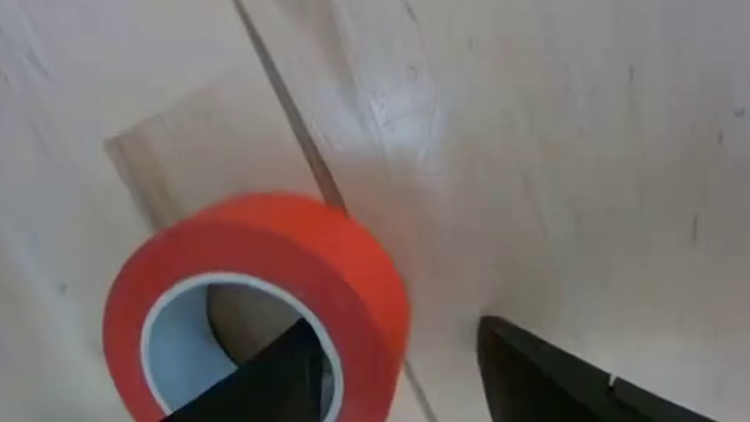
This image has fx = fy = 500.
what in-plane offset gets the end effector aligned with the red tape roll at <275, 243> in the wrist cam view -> left 0.027 m / up 0.028 m
